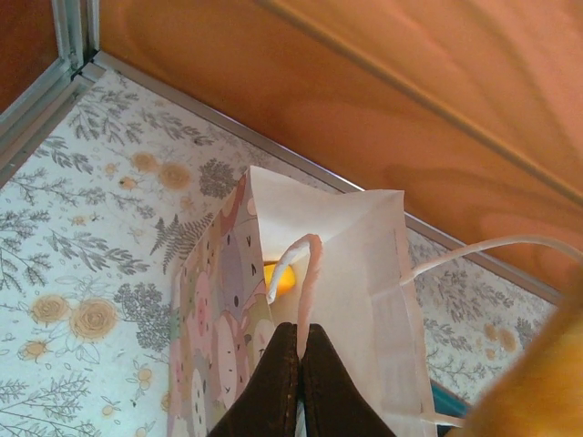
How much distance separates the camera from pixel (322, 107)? That's 0.515 m.
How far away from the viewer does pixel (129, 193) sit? I'd say 0.429 m.
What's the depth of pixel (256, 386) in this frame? Estimated at 0.062 m.
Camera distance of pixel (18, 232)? Roughly 0.362 m.
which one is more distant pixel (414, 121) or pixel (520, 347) That would be pixel (520, 347).
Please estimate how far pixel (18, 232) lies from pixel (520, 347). I get 0.756 m.
